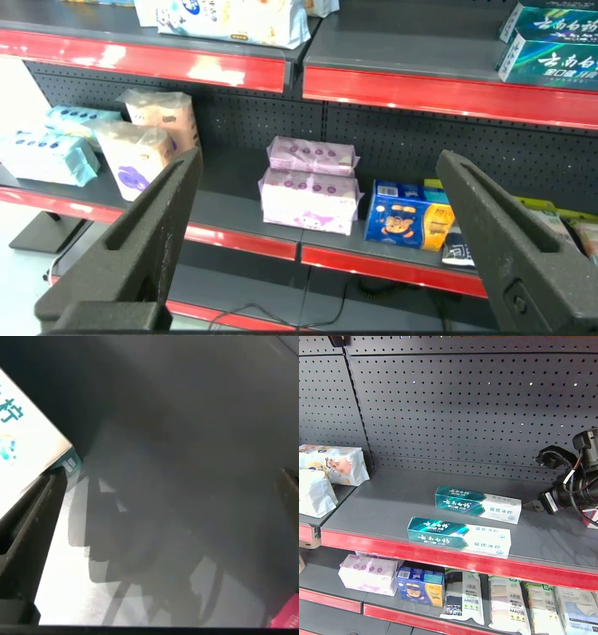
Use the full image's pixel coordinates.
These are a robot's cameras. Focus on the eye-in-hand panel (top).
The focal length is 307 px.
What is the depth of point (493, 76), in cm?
36.4
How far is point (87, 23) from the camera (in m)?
0.455
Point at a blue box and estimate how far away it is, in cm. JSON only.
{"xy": [408, 217], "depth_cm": 60.6}
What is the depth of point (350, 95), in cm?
39.0
